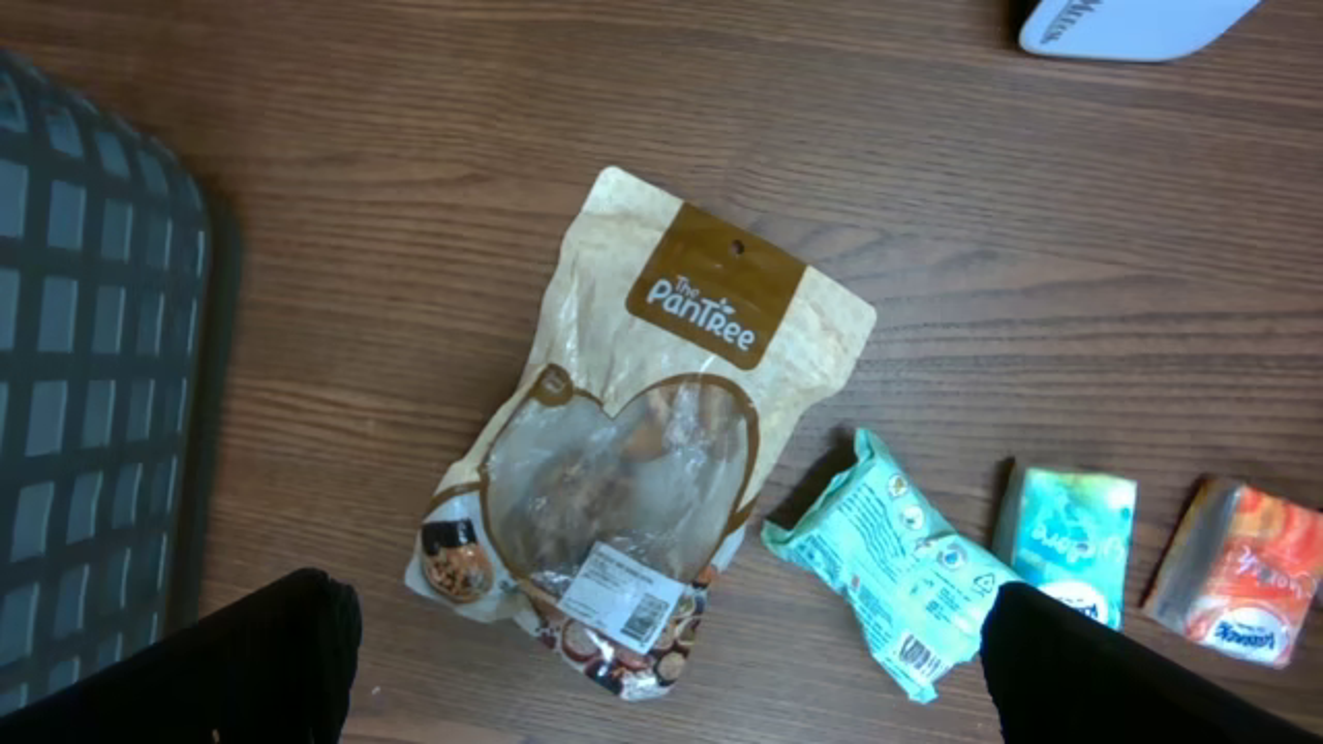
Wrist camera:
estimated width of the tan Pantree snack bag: 5.1 inches.
